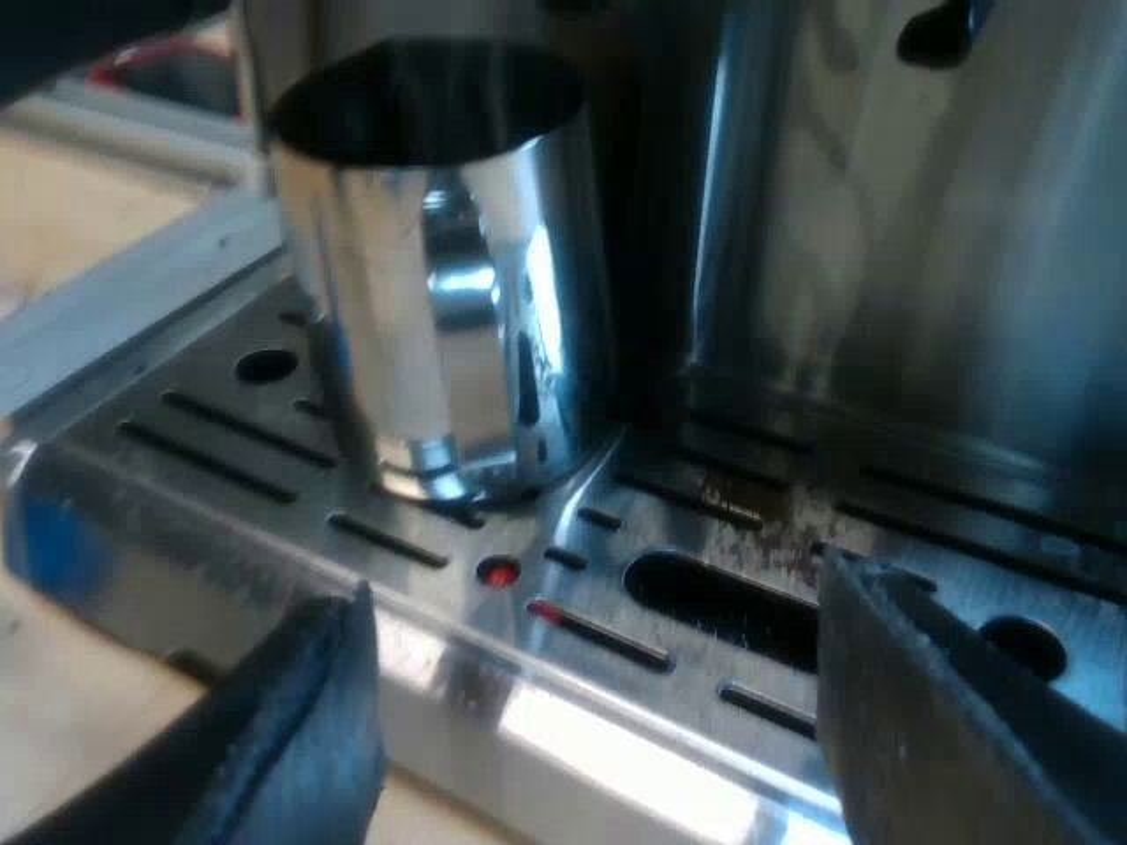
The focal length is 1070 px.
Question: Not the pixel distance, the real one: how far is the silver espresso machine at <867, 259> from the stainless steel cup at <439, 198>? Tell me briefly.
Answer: approx 11.1 centimetres

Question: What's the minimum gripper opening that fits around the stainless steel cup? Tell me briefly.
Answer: 6.9 centimetres wide.

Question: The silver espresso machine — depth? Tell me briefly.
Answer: About 26.8 centimetres.

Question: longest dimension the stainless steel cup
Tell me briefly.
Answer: 11.2 centimetres.

